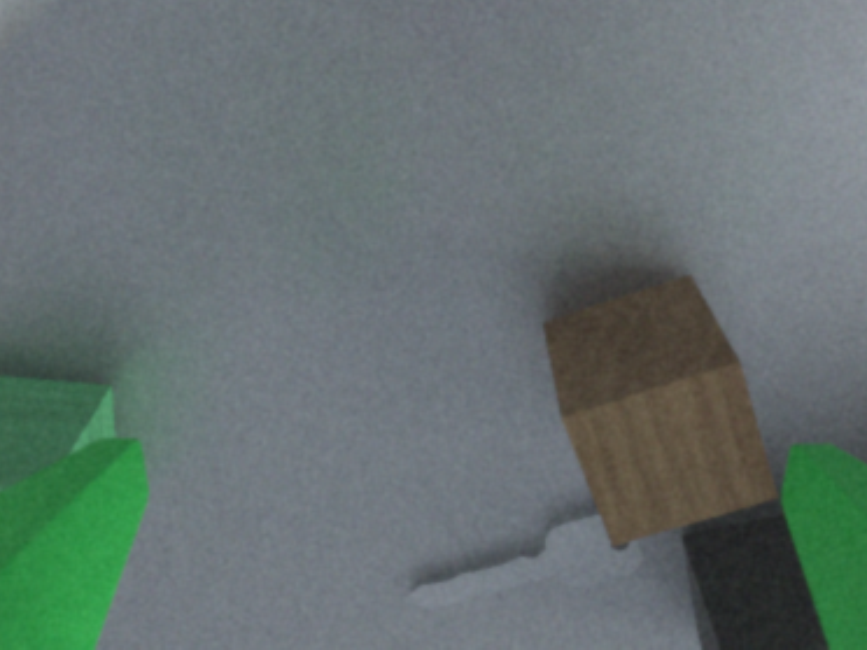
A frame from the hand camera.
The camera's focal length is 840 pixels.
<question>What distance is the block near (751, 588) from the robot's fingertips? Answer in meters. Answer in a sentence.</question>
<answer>The Euclidean distance from the gripper fingertips to the block near (751, 588) is 0.081 meters.</answer>
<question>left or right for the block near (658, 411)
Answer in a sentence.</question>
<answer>Horizontally, the block near (658, 411) is offset from the gripper to the right.</answer>
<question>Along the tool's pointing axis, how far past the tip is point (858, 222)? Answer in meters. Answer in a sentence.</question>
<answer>Depth-wise, along the approach, point (858, 222) lies in front of the fingers by 0.045 meters.</answer>
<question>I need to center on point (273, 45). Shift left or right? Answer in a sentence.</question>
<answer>Point (273, 45) lies to the gripper's left.</answer>
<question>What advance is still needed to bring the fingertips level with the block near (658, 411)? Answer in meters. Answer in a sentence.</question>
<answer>Measured along the approach axis, the fingertips are short of the block near (658, 411) by 0.016 meters.</answer>
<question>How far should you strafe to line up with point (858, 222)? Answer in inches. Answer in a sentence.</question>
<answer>With respect to the gripper tips, the lateral displacement of point (858, 222) is 2.7 inches right.</answer>
